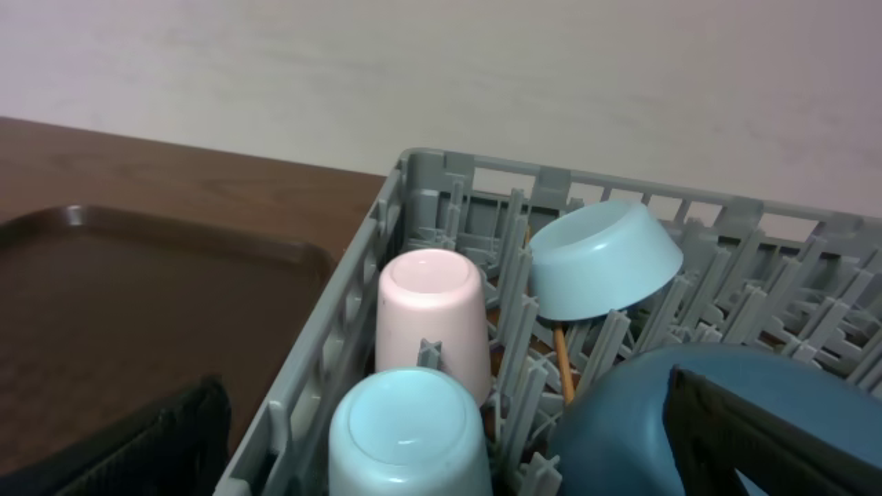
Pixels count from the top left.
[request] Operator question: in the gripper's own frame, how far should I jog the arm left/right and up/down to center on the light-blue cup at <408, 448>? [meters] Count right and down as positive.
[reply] (-0.010, 0.057)
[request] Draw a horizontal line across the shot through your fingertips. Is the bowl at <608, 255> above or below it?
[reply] above
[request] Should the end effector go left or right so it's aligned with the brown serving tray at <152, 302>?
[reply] left
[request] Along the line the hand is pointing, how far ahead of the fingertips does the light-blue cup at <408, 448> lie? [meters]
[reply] 0.039
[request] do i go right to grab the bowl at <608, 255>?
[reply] yes
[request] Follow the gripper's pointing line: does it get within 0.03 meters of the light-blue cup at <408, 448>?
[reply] no
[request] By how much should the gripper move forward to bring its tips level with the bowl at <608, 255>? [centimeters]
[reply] 19.6
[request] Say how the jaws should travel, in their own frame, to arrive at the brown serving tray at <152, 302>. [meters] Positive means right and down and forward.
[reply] (-0.226, 0.115, 0.227)
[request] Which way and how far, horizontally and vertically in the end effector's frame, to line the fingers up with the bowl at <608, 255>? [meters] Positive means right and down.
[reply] (0.113, 0.058)
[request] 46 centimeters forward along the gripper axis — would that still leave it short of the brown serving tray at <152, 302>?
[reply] no
